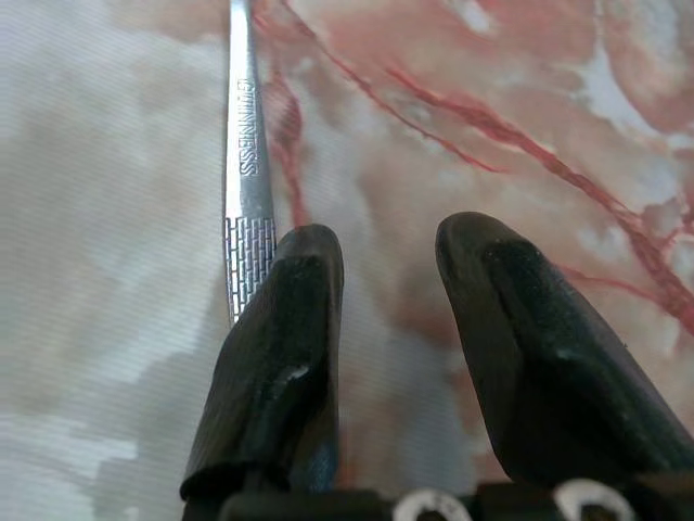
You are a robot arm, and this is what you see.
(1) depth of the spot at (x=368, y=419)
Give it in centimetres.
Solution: Roughly 9.7 centimetres
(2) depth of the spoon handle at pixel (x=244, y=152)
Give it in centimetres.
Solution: Roughly 11.2 centimetres
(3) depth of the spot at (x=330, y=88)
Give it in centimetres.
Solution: Roughly 12.9 centimetres
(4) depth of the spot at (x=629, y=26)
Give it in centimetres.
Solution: Roughly 18.9 centimetres
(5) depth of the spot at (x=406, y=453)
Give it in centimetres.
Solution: Roughly 9.6 centimetres
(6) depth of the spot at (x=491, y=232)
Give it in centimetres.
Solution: Roughly 8.7 centimetres
